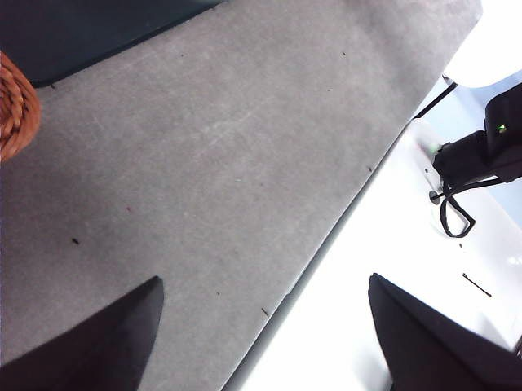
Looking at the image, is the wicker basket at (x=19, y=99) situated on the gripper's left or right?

left

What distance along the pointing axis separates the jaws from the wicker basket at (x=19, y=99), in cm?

11.4

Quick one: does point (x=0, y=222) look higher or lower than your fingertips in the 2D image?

higher

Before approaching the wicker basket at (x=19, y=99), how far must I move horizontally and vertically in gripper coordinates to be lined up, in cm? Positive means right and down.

(-14.3, -4.8)

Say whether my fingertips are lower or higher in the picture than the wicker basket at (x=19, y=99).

lower

